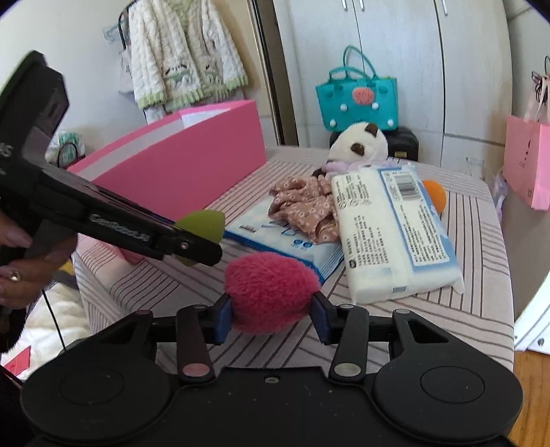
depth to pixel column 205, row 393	0.05 metres
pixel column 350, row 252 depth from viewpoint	0.19 metres
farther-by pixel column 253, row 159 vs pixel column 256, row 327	0.26 metres
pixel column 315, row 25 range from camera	0.80 metres
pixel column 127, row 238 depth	0.12 metres
